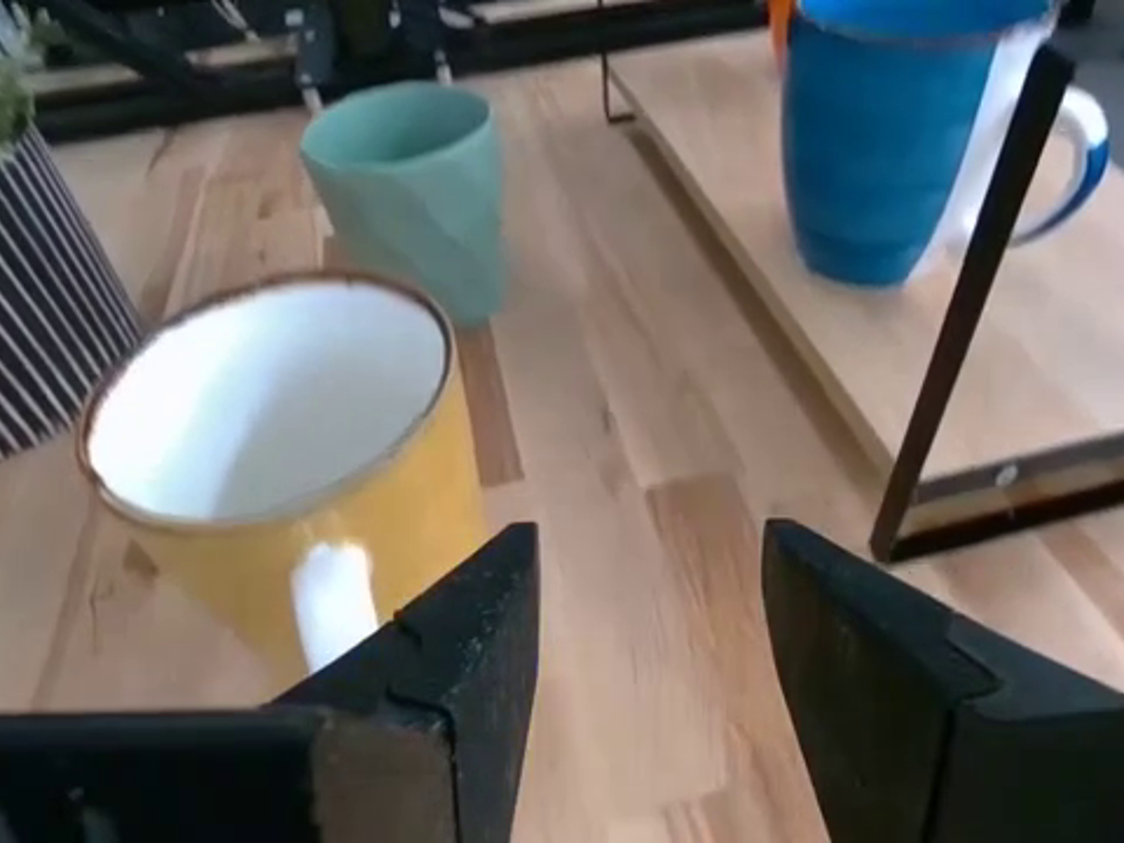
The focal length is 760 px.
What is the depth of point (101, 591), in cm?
29.0
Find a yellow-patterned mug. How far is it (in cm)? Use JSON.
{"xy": [277, 434], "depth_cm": 23.7}
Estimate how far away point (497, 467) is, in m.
0.322
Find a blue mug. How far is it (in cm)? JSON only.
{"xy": [907, 69], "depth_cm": 23.9}
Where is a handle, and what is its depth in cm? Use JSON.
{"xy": [329, 588], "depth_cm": 15.7}
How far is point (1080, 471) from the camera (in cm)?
29.3
